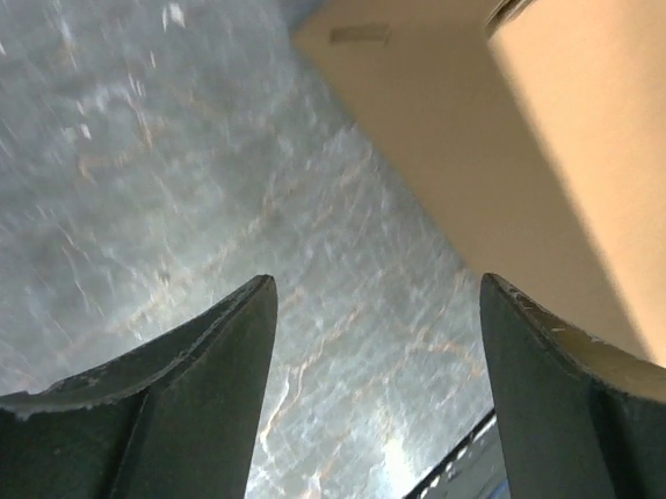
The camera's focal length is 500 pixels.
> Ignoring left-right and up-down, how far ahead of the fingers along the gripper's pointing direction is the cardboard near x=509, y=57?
Roughly 0.046 metres.
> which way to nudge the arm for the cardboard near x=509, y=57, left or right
Right.
